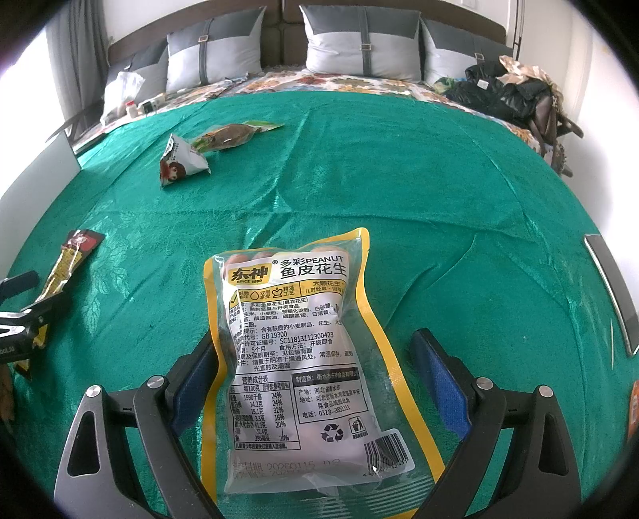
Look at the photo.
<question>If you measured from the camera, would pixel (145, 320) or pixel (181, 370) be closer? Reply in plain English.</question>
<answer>Between pixel (145, 320) and pixel (181, 370), the lens is nearest to pixel (181, 370).</answer>
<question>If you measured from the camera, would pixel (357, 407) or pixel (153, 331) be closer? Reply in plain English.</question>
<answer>Between pixel (357, 407) and pixel (153, 331), the lens is nearest to pixel (357, 407).</answer>
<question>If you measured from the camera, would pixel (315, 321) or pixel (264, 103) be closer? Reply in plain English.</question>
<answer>Between pixel (315, 321) and pixel (264, 103), the lens is nearest to pixel (315, 321).</answer>
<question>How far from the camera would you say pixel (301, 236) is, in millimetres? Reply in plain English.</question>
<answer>Pixel (301, 236) sits 156 mm from the camera.</answer>
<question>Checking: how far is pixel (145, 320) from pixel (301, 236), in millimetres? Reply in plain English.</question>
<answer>The actual distance between pixel (145, 320) and pixel (301, 236) is close to 113 mm.</answer>
